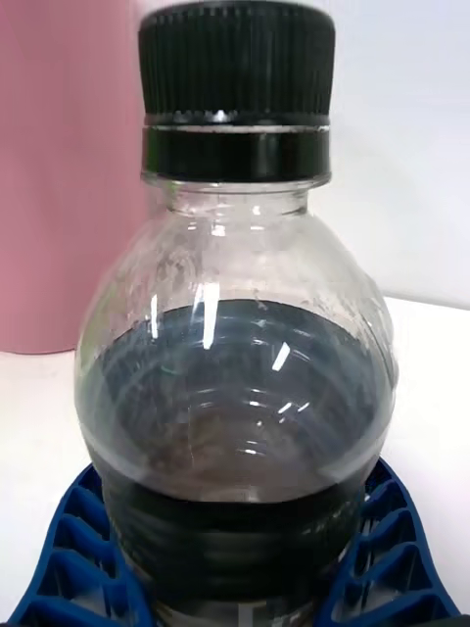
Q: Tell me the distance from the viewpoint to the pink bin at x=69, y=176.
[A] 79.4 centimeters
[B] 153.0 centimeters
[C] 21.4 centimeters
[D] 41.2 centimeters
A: C
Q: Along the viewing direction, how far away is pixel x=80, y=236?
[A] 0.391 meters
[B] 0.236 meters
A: B
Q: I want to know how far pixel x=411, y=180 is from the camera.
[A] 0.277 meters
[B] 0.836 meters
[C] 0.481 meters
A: A
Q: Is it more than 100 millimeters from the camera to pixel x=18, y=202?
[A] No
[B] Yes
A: B
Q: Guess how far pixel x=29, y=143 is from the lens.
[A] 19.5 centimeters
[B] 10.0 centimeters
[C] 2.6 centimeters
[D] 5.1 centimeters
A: A
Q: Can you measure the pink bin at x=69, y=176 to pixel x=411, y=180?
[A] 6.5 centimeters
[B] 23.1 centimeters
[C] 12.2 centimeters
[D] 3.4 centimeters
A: B
